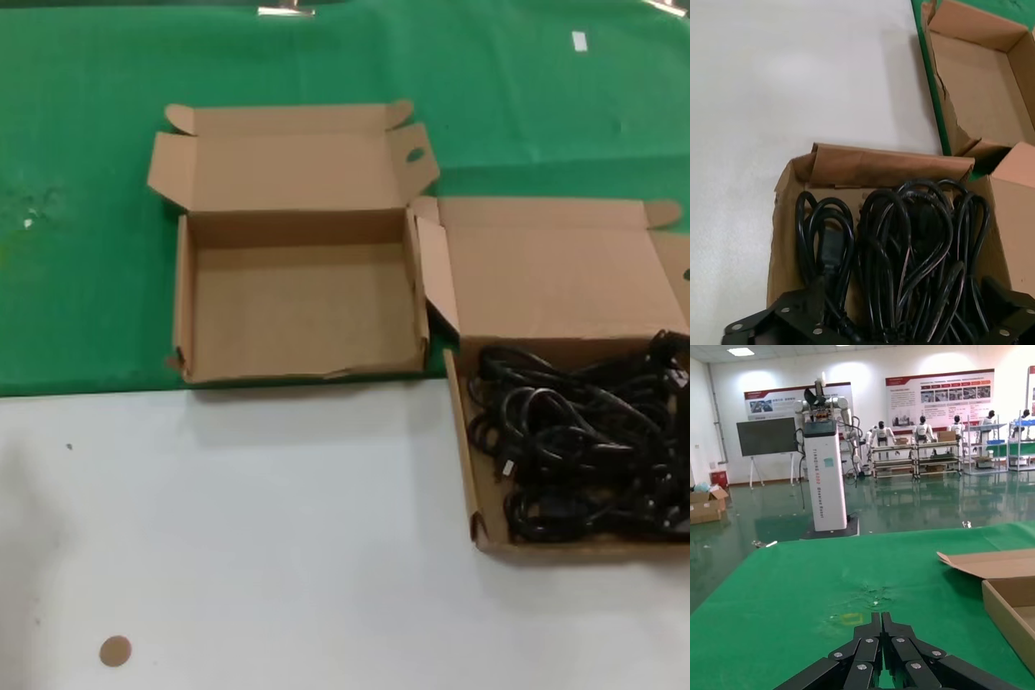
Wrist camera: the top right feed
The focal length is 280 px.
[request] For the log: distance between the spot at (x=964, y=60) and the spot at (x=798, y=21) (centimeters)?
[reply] approx 25.9 centimeters
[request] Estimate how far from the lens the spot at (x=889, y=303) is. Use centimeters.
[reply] The camera is 21.3 centimeters from the spot at (x=889, y=303).
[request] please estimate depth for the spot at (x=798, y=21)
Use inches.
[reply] The depth is 15.4 inches.
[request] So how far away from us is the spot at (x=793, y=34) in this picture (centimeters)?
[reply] The camera is 37.9 centimeters from the spot at (x=793, y=34).
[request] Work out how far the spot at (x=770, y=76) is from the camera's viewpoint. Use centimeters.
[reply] The camera is 34.3 centimeters from the spot at (x=770, y=76).
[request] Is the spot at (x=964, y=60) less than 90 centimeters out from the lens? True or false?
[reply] true
